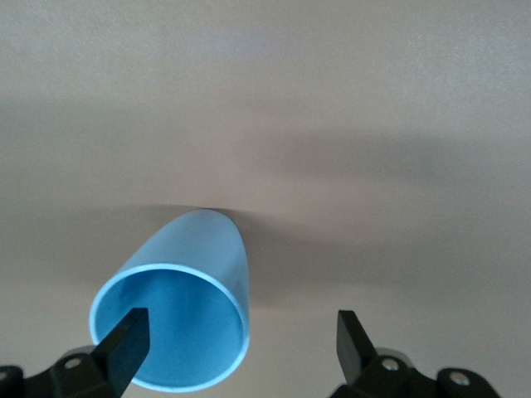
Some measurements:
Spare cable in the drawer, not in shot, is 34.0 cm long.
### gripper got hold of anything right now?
Doesn't look like it, jaws are open.

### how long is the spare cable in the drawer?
34.0 cm

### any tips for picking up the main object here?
Grip the wall gently, don't squash it.

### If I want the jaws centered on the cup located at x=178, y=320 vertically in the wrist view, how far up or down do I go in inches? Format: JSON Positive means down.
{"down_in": 1}

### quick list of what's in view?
A light blue cup, two black gripper fingers and a plain greyish surface.

